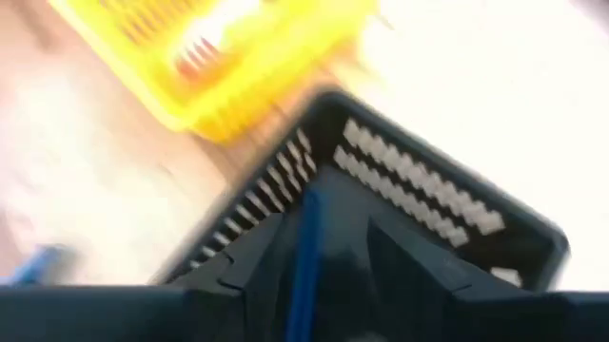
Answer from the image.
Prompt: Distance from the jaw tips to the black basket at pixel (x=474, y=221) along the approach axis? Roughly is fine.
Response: about 0.02 metres

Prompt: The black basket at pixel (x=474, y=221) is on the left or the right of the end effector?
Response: right

